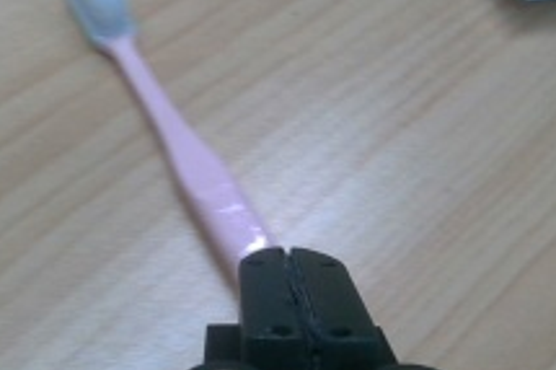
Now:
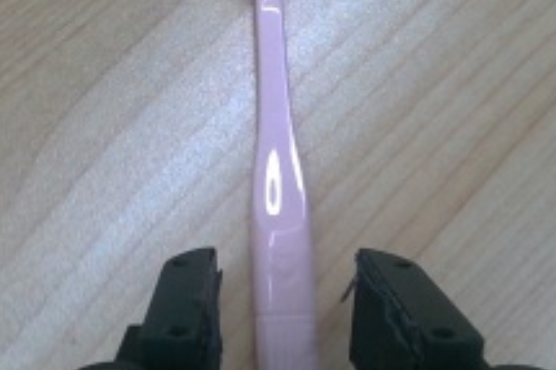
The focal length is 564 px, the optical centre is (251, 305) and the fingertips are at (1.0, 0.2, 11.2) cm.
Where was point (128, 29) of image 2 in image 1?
[19, 80]
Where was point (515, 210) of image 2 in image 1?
[351, 223]
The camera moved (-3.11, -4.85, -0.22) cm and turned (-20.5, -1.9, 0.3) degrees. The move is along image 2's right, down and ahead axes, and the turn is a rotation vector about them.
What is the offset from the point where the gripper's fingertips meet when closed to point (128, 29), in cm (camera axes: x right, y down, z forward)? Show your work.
Same point in image 1: (19, 80)
Lens distortion: small
Corrected for the turn = (19, 80) rotated by (20.5, 1.9, -0.3) degrees = (-16, -199)
Disparity in y = -199 − 29 = -228 px
Pixels from centre = -199 − 305 = -504 px
Depth = (focal length × move down − pixels from centre × move ahead) / disparity = (564 × (-4.85) − (-504) × (-0.22)) / (-228) = (-2735.4 − 110.88) / (-228) = -2846.28 / (-228) = 12.5 cm
Right of the camera = (x − centre x) × depth / focal length = (128 − 251) × 12.5 / 564 = -2.7 cm
Down from the camera = (y − centre y) × depth / focal length = (29 − 305) × 12.5 / 564 = -6.1 cm
Offset = (right, down, depth) − fingertips = (-2.7, -6.1, 12.5) − (1.0, 0.2, 11.2) = (-3.7, -6.3, 1.3) cm
Between the fingers? no
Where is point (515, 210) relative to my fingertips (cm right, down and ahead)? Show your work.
Same point in image 1: (351, 223)
Lens distortion: small
Corrected for the turn = (351, 223) rotated by (20.5, 1.9, -0.3) degrees = (384, -7)
Disparity in y = -7 − 210 = -217 px
Pixels from centre = -7 − 305 = -312 px
Depth = (focal length × move down − pixels from centre × move ahead) / disparity = (564 × (-4.85) − (-312) × (-0.22)) / (-217) = (-2735.4 − 68.64) / (-217) = -2804.04 / (-217) = 12.9 cm
Right of the camera = (x − centre x) × depth / focal length = (515 − 251) × 12.9 / 564 = 6.0 cm
Down from the camera = (y − centre y) × depth / focal length = (210 − 305) × 12.9 / 564 = -2.2 cm
Offset = (right, down, depth) − fingertips = (6.0, -2.2, 12.9) − (1.0, 0.2, 11.2) = (5.0, -2.4, 1.7) cm
Between the fingers? no
